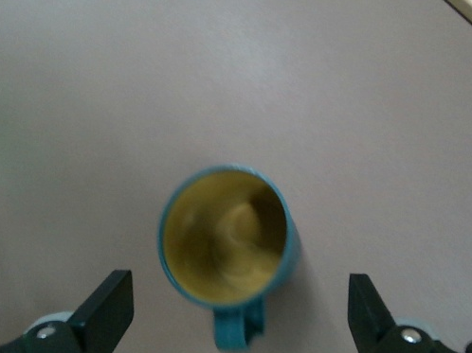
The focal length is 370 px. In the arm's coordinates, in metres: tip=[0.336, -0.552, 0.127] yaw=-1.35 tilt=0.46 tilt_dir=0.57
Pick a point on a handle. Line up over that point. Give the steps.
Handle: at (239, 325)
Where the gripper would land: (280, 288)
Offset right in the image ≈ -0.014 m
Offset up in the image ≈ -0.018 m
Image right, in the arm's axes = (cos(yaw), sin(yaw)) = (cos(-1.35), sin(-1.35)) = (0.219, -0.976)
Image up, in the arm's axes = (-sin(yaw), cos(yaw)) = (0.976, 0.219)
Move = offset right × image right + offset up × image up = -0.014 × (0.219, -0.976) + (-0.018) × (0.976, 0.219) = (-0.021, 0.010) m
Goal = tip + move = (0.336, -0.552) + (-0.021, 0.010) = (0.315, -0.542) m
Distance to move = √((-0.021)² + 0.010²) = 0.023 m
Lined up before the move (within 0.02 m)? 0.023 ≥ 0.02, so no
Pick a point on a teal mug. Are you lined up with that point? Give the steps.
Teal mug: at (228, 240)
Where the gripper would land: (280, 288)
Offset right in the image ≈ -0.043 m
Offset up in the image ≈ 0.038 m
Image right, in the arm's axes = (cos(yaw), sin(yaw)) = (cos(-1.35), sin(-1.35)) = (0.219, -0.976)
Image up, in the arm's axes = (-sin(yaw), cos(yaw)) = (0.976, 0.219)
Move = offset right × image right + offset up × image up = -0.043 × (0.219, -0.976) + 0.038 × (0.976, 0.219) = (0.028, 0.050) m
Goal = tip + move = (0.336, -0.552) + (0.028, 0.050) = (0.364, -0.502) m
Distance to move = √(0.028² + 0.050²) = 0.057 m
Lined up (within 0.02 m)? 0.057 ≥ 0.02, so no
